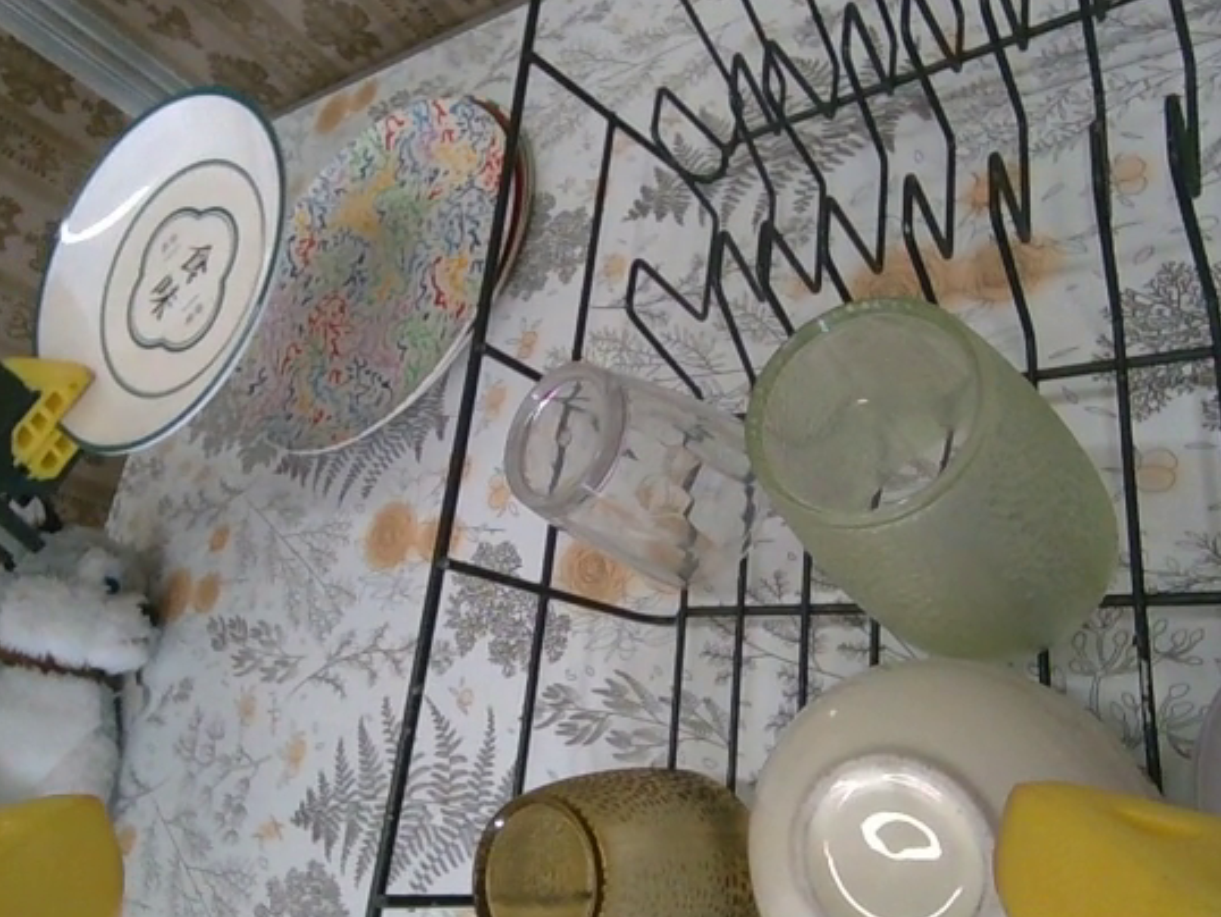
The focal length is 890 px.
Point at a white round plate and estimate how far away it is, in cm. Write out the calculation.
Pixel: (164, 255)
Edges: (105, 453), (213, 90)
Span in the image = sqrt((213 - 105)^2 + (453 - 90)^2) = 379 px
Actual span: about 19.6 cm
Depth = focal length * actual span / span in the image = 890 * 19.6 / 379 = 46.0 cm
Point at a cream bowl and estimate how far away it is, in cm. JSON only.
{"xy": [886, 784], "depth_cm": 21.9}
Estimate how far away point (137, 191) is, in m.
0.50
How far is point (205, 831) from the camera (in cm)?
51.7
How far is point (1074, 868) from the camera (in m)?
0.08
